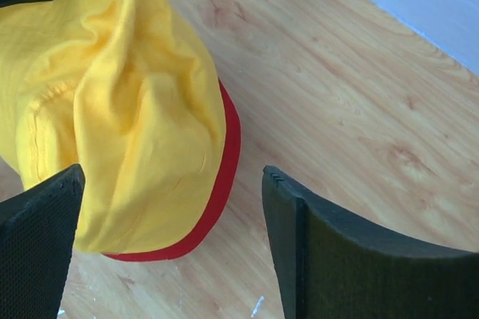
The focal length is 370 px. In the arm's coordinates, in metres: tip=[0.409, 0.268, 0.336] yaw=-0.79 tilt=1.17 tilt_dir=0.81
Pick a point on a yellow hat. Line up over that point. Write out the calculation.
Yellow hat: at (103, 99)
Spot straight below the gripper: (203, 219)
Gap right in the image ≈ -0.042 m
Gap up in the image ≈ 0.046 m
Image right, in the arm's axes = (cos(yaw), sin(yaw)) = (cos(-0.79), sin(-0.79)) = (0.704, -0.710)
Image up, in the arm's axes = (-sin(yaw), cos(yaw)) = (0.710, 0.704)
Move = gap right × image right + gap up × image up = -0.042 × (0.704, -0.710) + 0.046 × (0.710, 0.704) = (0.003, 0.062) m
Goal = tip + move = (0.409, 0.268) + (0.003, 0.062) = (0.412, 0.330) m
Distance to move = √(0.003² + 0.062²) = 0.062 m
Lined up to begin with (within 0.02 m)? 0.062 ≥ 0.02, so no
